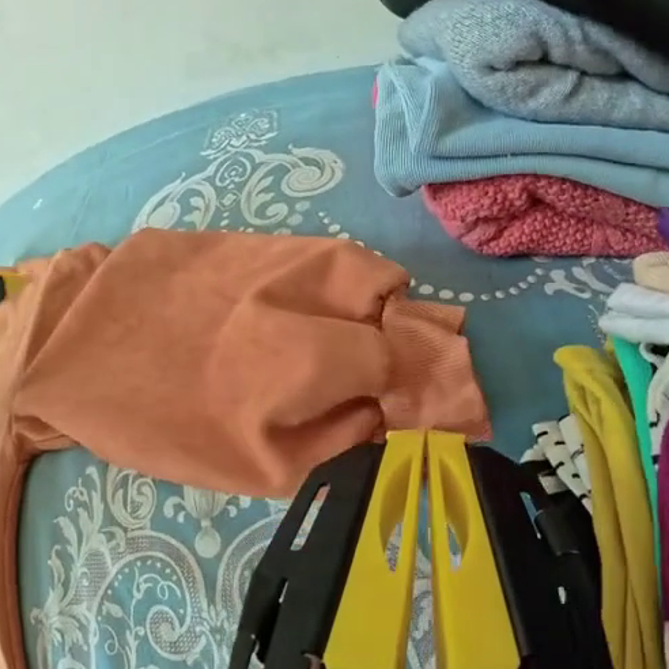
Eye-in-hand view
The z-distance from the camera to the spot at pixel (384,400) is 241 mm.
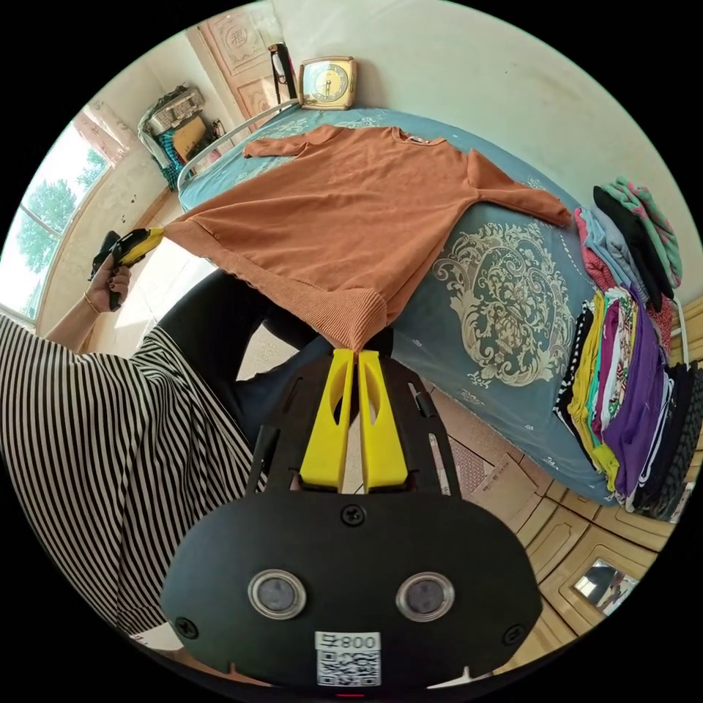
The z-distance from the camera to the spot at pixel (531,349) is 410 mm.
